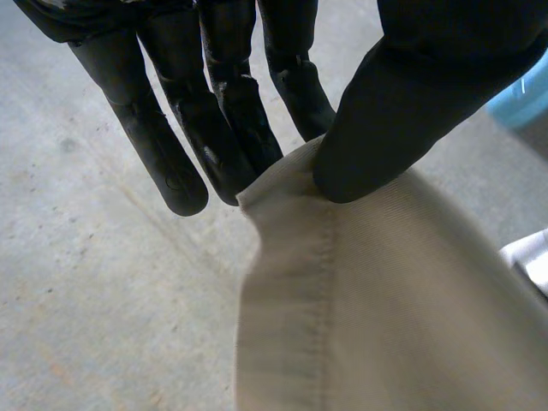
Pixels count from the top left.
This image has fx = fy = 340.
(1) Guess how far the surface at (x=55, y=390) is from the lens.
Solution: 26 inches
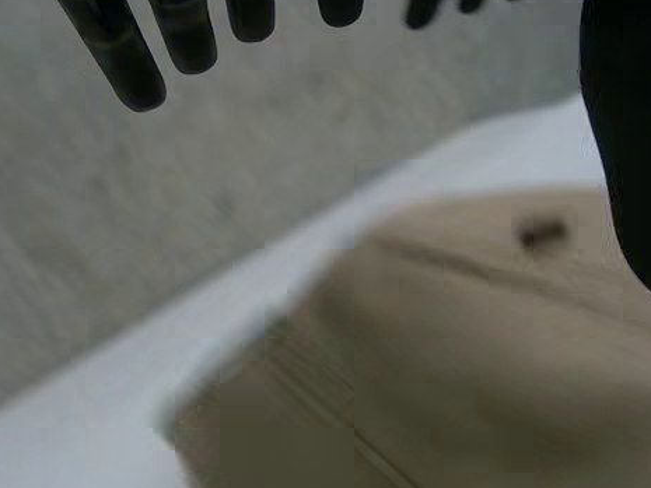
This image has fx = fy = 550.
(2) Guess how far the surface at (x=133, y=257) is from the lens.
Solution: 23 inches
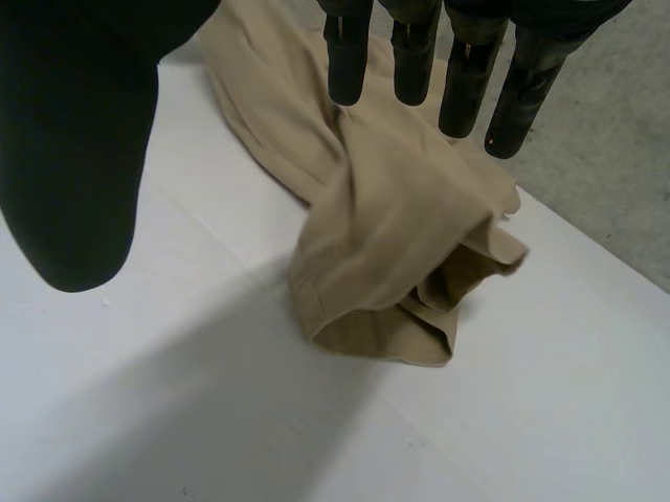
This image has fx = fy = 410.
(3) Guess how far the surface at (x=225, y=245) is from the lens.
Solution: 10 inches
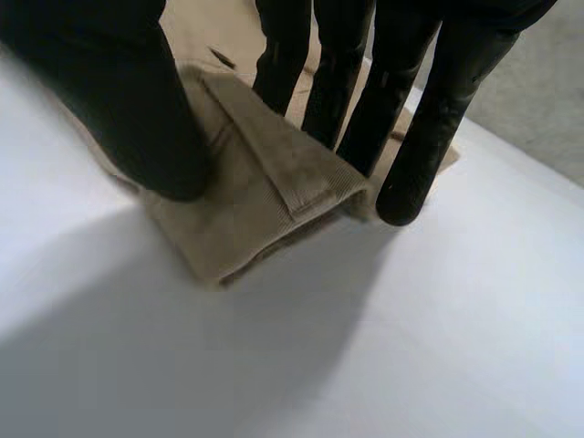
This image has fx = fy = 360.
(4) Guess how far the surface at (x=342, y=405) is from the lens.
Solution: 4 inches
